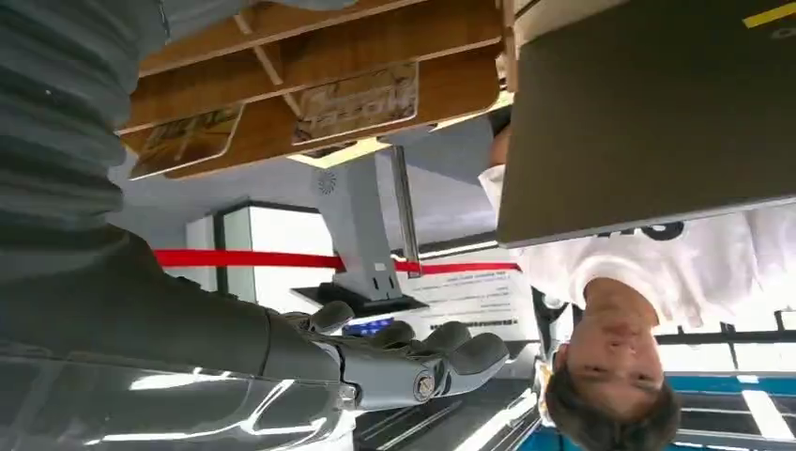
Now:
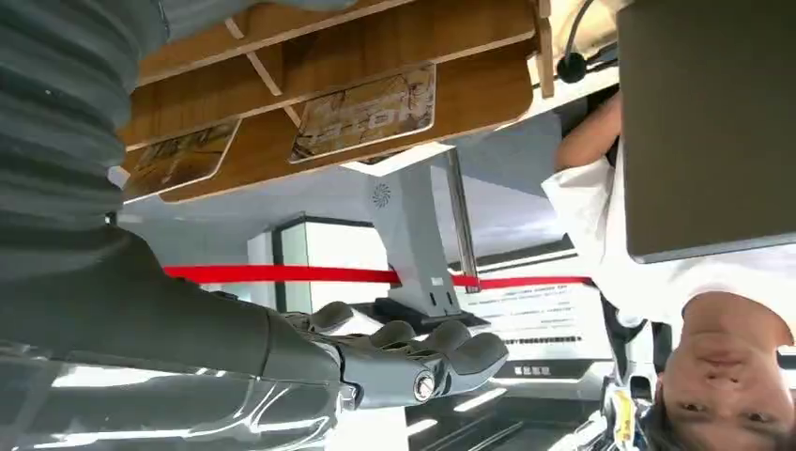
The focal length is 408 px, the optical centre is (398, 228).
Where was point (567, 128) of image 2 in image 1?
[497, 129]
